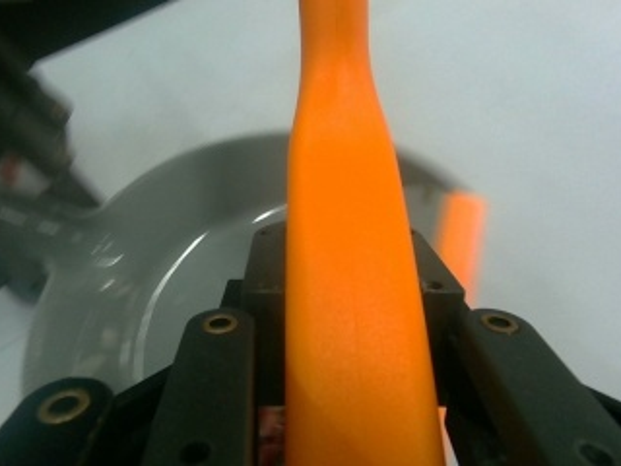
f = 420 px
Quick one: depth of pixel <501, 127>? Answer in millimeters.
around 225 millimeters
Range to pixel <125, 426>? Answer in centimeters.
around 6.2 centimeters
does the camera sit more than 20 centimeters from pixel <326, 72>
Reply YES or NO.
NO
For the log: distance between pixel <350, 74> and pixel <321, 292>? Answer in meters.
around 0.052 meters
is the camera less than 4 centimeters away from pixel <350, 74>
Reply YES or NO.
NO
